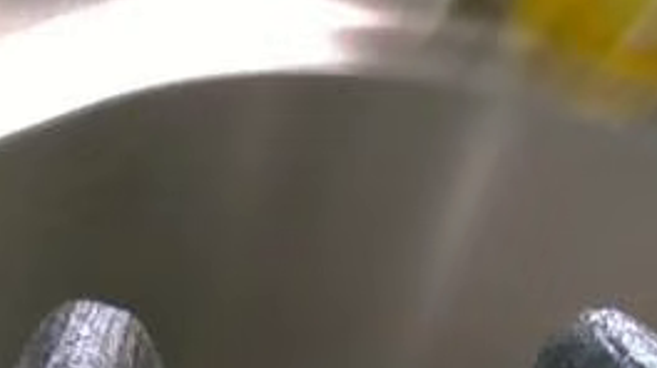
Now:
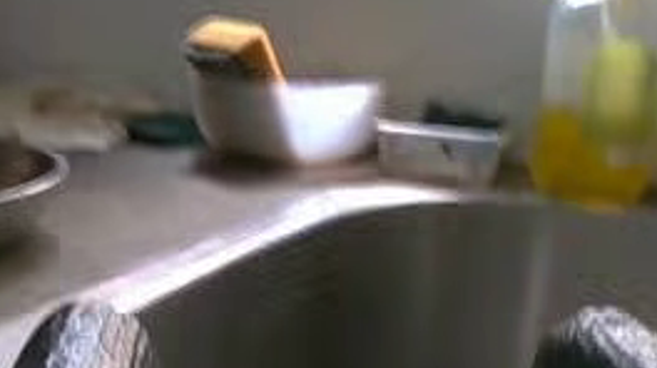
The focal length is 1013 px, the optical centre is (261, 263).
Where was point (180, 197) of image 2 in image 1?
out of view
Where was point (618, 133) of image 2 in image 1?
out of view
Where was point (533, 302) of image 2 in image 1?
[472, 229]
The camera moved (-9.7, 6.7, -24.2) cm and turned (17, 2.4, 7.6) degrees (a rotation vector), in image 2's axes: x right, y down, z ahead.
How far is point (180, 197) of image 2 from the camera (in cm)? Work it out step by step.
Match in image 1: out of view, so can't triangulate
Depth ≈ 57.5 cm
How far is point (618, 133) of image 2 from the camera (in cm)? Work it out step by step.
Match in image 1: out of view, so can't triangulate
Depth ≈ 58.8 cm
